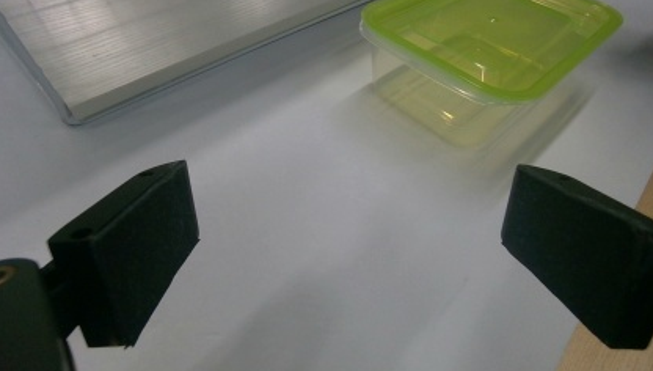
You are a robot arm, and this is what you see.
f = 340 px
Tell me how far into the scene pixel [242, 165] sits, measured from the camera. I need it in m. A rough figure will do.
Maybe 0.19 m.

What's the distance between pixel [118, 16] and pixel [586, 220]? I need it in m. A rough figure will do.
About 0.30 m, straight-line.

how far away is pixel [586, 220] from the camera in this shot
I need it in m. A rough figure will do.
Estimated at 0.07 m.

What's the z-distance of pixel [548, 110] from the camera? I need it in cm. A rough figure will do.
Close to 24 cm.

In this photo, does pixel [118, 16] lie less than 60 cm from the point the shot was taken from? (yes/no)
Yes.

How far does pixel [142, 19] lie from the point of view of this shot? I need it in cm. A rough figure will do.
Pixel [142, 19] sits about 25 cm away.

